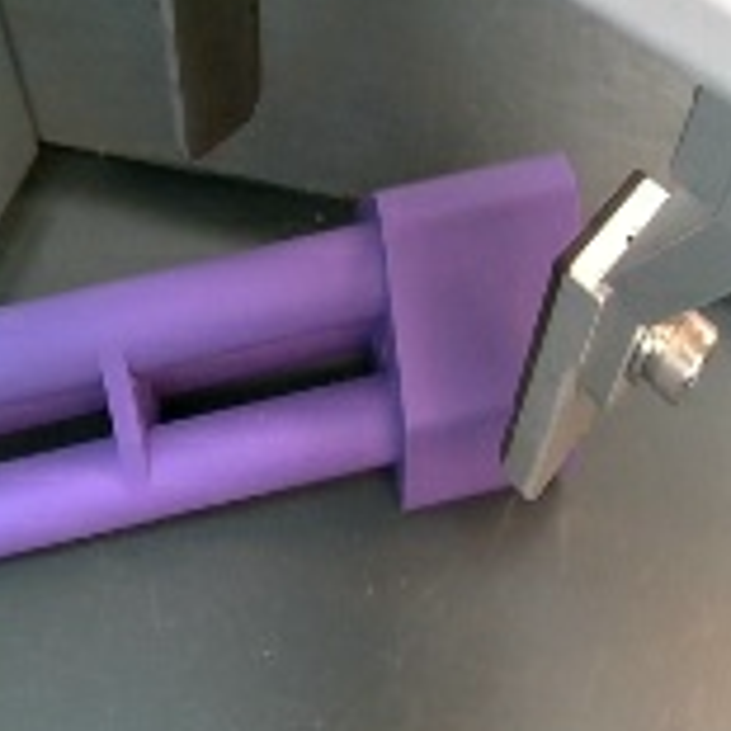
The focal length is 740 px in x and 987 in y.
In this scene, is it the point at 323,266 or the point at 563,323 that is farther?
the point at 323,266

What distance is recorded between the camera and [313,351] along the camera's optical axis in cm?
18.5

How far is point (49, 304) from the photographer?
0.487 feet

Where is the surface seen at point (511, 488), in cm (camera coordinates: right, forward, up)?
(3.5, 17.9, -2.2)

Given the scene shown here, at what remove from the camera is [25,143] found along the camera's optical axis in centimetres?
21.5

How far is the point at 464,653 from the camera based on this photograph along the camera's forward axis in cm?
15.8

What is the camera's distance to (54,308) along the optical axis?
0.148 meters

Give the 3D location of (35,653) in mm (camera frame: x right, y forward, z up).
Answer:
(-72, 153, -47)

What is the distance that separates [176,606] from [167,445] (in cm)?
2.7

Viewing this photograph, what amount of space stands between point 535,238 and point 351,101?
75 mm

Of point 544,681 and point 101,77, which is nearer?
point 544,681

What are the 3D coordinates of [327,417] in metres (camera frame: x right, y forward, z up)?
(-0.008, 0.163, -0.009)

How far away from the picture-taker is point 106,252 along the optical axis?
0.212 metres

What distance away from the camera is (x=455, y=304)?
0.500ft

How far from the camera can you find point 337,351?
0.187 metres

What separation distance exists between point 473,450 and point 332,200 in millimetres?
78

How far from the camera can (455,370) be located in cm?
15.3

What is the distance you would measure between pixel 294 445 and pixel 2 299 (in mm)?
100

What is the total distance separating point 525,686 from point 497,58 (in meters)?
0.122

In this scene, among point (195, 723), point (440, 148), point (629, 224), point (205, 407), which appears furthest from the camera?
point (440, 148)

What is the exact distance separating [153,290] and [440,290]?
59 millimetres

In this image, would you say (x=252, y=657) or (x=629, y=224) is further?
(x=252, y=657)

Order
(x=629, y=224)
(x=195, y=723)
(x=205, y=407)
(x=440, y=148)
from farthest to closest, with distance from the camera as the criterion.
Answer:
(x=440, y=148), (x=205, y=407), (x=195, y=723), (x=629, y=224)
